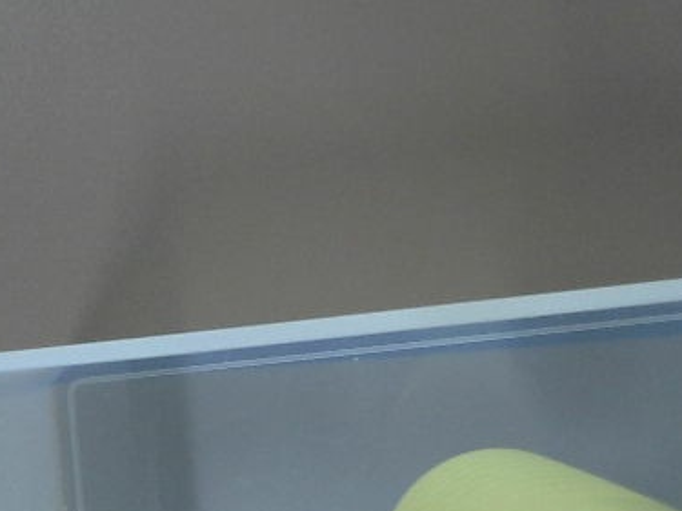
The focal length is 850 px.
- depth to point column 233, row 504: 11.3 inches
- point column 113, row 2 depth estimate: 11.7 inches
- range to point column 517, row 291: 11.2 inches
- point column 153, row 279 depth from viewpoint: 11.5 inches
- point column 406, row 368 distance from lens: 11.2 inches
